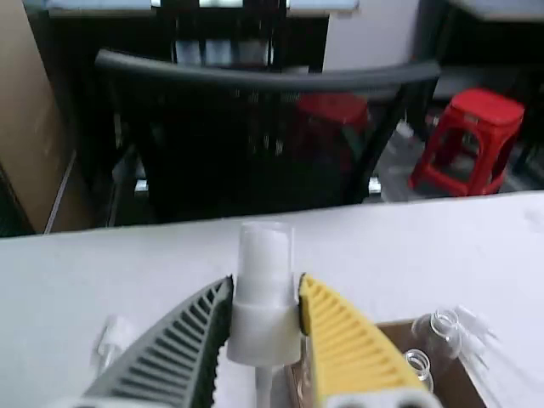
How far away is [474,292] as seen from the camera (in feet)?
1.564

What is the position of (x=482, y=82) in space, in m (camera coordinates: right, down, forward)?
(1.100, -0.608, 1.967)

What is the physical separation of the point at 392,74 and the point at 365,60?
162.0cm

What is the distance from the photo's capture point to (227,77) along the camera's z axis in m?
0.518

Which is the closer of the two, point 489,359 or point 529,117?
point 489,359

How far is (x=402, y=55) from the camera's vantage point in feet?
6.646

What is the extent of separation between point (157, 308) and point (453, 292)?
35.0 centimetres

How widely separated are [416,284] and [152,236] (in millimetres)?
332

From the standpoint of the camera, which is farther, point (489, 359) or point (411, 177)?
point (411, 177)

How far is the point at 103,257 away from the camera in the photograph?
0.457m

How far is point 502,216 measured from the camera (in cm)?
57.2

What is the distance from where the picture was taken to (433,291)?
1.544 ft

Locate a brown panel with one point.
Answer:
(25, 127)

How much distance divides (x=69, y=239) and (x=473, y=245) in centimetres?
52.4

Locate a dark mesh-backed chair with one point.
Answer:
(254, 127)

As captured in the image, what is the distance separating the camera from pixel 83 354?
377mm

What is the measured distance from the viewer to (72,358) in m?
0.374

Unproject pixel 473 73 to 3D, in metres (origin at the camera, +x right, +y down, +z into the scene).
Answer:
(1.038, -0.639, 1.931)

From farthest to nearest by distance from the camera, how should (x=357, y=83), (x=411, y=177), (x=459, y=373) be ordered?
(x=411, y=177) > (x=357, y=83) > (x=459, y=373)
